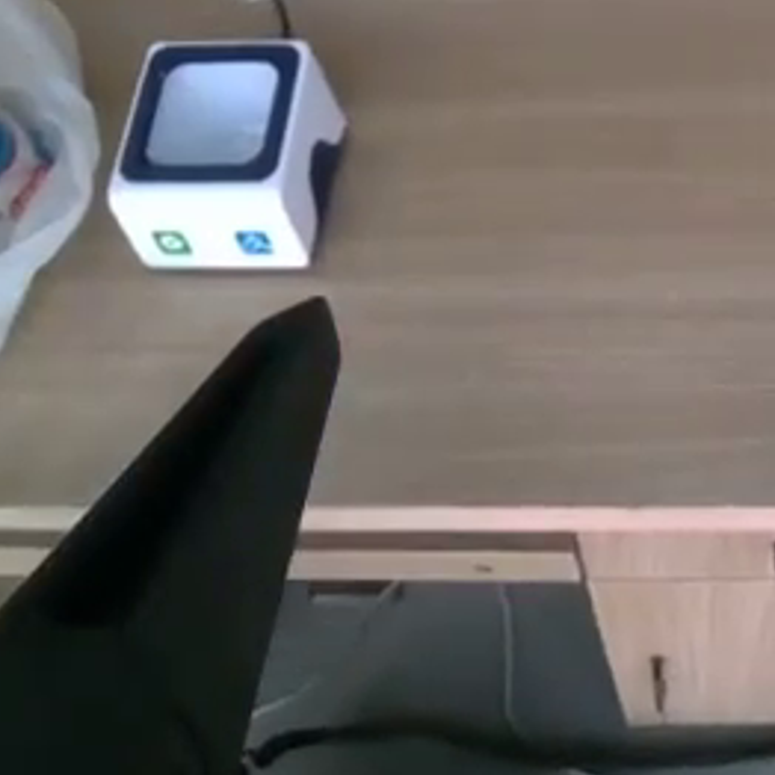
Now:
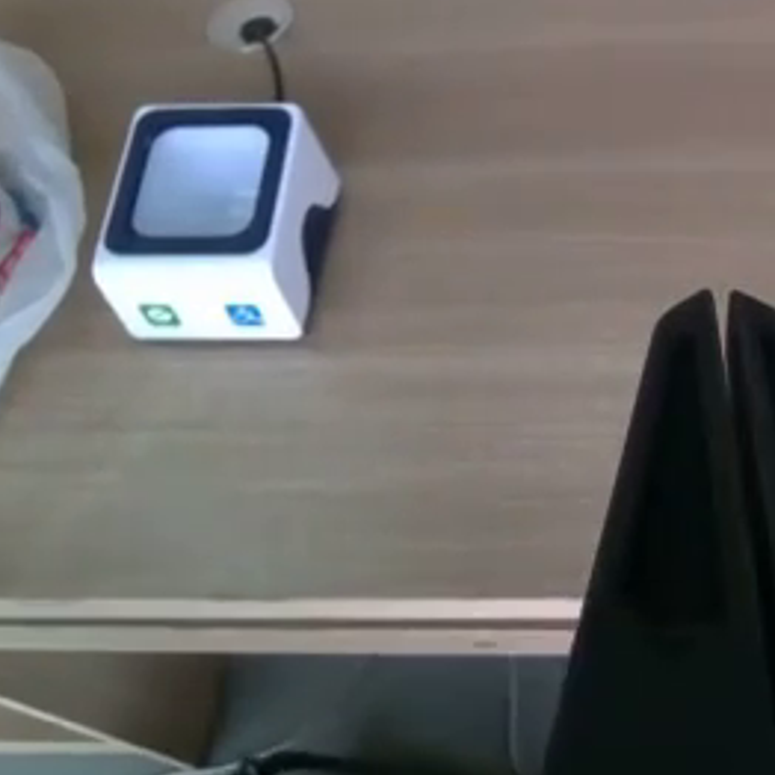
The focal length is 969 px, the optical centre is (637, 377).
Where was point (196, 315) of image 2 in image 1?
[207, 243]
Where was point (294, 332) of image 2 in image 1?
[301, 261]
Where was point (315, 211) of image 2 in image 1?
[321, 146]
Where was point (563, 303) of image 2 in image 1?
[560, 235]
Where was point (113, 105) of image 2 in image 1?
[125, 53]
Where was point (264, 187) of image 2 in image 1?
[273, 120]
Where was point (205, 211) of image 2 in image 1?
[216, 142]
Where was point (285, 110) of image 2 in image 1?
[294, 47]
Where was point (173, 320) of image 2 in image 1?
[184, 248]
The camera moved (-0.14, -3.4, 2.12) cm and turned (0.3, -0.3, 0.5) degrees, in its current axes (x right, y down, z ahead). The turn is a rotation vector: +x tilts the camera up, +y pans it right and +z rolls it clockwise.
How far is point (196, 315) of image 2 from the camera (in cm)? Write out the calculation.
In image 1: (207, 243)
Lens distortion: small
With the camera's turn undone = (207, 243) rotated by (-0.3, 0.3, -0.5) degrees = (212, 252)
Disparity in y = 252 − 315 = -63 px
Pixels from centre = 252 − 377 = -125 px
Depth = (focal length × move down − pixels from centre × move ahead) ÷ disparity = (969 × (-3.4) − (-125) × 2.12) ÷ (-63) = (-3294.6 − (-265)) ÷ (-63) = -3029.6 ÷ (-63) = 48.1 cm
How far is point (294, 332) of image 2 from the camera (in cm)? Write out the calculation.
In image 1: (301, 261)
Lens distortion: small
With the camera's turn undone = (301, 261) rotated by (-0.3, 0.3, -0.5) degrees = (306, 269)
Disparity in y = 269 − 332 = -63 px
Pixels from centre = 269 − 377 = -108 px
Depth = (focal length × move down − pixels from centre × move ahead) ÷ disparity = (969 × (-3.4) − (-108) × 2.12) ÷ (-63) = (-3294.6 − (-228.96)) ÷ (-63) = -3065.64 ÷ (-63) = 48.7 cm
